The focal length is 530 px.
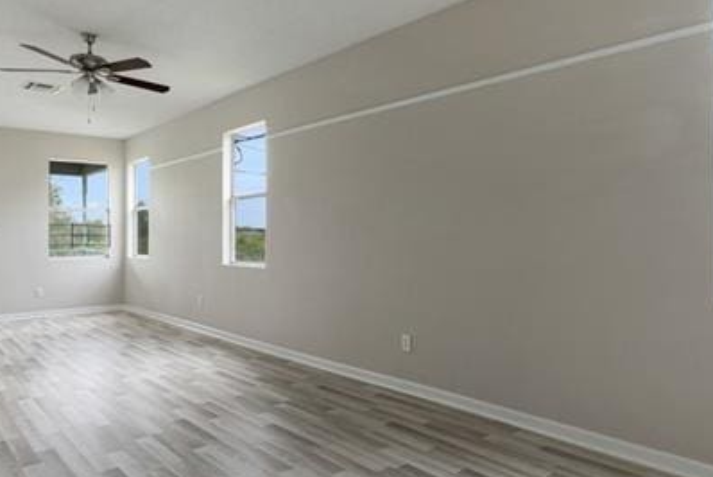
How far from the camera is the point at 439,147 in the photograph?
395 centimetres

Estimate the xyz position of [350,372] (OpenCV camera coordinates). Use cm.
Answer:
(-6, 116, 464)

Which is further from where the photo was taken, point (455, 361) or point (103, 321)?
point (103, 321)

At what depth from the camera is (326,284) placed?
487cm

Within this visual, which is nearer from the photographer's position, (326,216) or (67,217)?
(326,216)

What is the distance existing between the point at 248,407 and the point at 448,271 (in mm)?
1746

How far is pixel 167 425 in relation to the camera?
3.41 meters

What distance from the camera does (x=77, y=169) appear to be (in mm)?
8446

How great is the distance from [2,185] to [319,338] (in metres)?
5.87

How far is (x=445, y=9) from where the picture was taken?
3.93 metres

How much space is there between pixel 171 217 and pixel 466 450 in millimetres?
5532

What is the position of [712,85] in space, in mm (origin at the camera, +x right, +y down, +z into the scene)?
(1771, -766, 2748)

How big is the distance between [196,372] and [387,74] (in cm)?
309

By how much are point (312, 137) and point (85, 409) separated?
9.71 ft

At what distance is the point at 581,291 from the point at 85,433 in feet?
10.4

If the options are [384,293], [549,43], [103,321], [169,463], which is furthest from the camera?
[103,321]

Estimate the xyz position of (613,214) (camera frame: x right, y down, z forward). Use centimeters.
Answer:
(145, -14, 309)

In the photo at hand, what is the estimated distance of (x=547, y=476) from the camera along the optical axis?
2.79 m

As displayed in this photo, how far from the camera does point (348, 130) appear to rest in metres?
4.67

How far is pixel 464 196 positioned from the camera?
3.79m

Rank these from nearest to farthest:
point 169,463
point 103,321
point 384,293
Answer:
point 169,463, point 384,293, point 103,321

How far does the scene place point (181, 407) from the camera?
3.77 m

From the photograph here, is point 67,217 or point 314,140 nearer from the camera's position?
point 314,140
